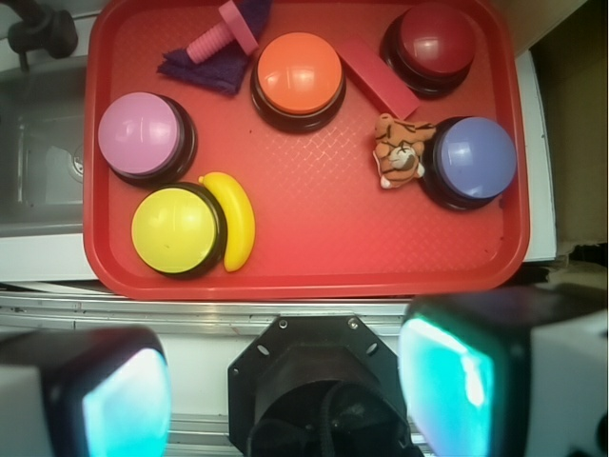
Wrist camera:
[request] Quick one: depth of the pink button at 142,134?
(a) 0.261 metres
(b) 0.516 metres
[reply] a
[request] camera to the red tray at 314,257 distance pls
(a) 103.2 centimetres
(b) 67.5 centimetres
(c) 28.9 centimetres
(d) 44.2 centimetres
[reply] c
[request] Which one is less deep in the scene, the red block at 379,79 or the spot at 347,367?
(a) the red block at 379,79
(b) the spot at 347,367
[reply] b
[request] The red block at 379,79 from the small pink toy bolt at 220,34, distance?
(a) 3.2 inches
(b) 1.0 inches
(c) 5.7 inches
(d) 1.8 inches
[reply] c
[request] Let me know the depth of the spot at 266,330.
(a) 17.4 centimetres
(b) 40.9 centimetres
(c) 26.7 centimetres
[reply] c
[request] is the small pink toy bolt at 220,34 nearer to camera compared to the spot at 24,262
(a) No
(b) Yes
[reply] b
